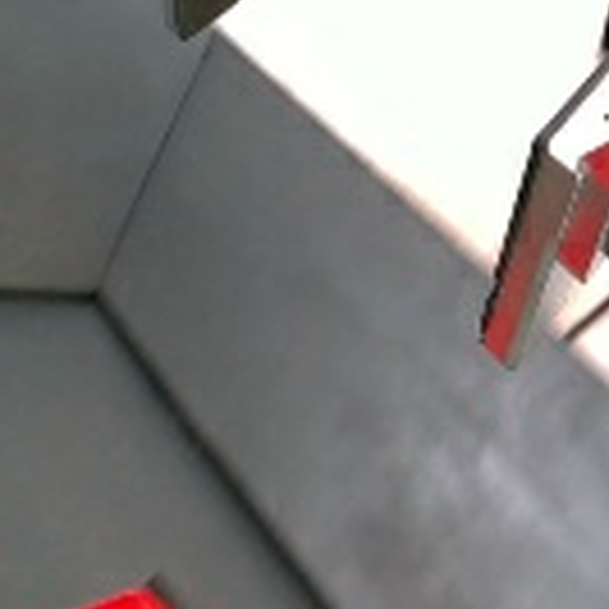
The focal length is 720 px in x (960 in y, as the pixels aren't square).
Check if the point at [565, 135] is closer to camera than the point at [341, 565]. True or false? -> true
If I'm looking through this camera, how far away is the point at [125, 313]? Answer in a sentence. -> The camera is 49.1 centimeters from the point at [125, 313].
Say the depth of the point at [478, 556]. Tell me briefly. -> Around 40.0 centimeters.
